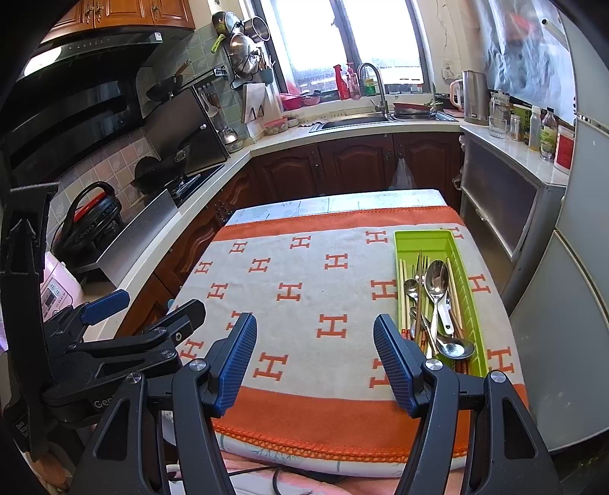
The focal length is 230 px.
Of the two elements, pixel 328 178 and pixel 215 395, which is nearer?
pixel 215 395

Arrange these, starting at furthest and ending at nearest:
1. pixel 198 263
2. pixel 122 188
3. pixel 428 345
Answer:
pixel 122 188, pixel 198 263, pixel 428 345

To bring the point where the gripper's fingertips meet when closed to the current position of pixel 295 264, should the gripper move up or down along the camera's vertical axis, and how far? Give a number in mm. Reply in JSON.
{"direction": "up", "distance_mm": 32}

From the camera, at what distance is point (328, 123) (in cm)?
123.1

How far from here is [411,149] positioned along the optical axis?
0.971 meters

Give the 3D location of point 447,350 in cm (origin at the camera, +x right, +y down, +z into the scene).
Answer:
(17.6, 11.8, 26.0)

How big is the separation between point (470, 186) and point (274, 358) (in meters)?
1.104

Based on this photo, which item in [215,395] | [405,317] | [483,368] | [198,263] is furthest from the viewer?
[198,263]

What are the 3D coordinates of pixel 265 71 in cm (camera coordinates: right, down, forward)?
(-31.4, -121.4, 109.8)

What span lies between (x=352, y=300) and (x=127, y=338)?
34.4 cm

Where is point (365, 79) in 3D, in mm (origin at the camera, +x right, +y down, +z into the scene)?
(337, -1217, 1178)

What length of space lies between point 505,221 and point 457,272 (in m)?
0.562

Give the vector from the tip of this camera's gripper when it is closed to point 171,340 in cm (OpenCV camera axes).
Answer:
(-8.0, 0.6, -2.4)

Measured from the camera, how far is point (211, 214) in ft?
2.622

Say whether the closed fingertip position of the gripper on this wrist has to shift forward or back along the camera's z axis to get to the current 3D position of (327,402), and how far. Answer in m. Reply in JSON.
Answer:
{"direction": "forward", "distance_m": 0.142}

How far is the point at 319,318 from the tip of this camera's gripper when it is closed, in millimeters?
255

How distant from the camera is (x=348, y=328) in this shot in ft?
1.154

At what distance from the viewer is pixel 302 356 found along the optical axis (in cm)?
33.3

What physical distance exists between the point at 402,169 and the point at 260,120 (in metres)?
0.921

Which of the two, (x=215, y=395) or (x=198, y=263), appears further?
(x=198, y=263)

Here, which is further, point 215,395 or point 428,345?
point 428,345

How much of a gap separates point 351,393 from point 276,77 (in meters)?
1.858

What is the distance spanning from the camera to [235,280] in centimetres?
49.8

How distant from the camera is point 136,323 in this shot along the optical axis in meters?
0.452

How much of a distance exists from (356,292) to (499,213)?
0.722 m

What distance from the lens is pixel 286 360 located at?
0.333 meters

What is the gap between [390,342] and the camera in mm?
97
